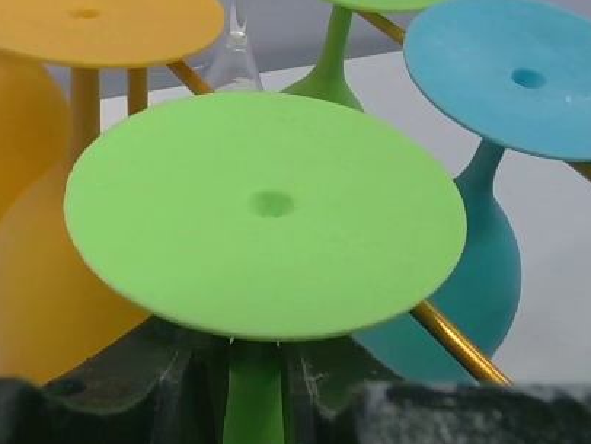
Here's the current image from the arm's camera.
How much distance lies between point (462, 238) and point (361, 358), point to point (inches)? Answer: It's about 1.3 inches.
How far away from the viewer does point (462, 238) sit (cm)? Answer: Point (462, 238) sits about 10.4 centimeters away.
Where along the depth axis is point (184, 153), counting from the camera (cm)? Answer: It's 11.3 centimeters away.
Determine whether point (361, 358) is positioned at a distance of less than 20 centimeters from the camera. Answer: Yes.
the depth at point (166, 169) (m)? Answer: Close to 0.109 meters.
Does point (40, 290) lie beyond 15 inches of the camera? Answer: No.
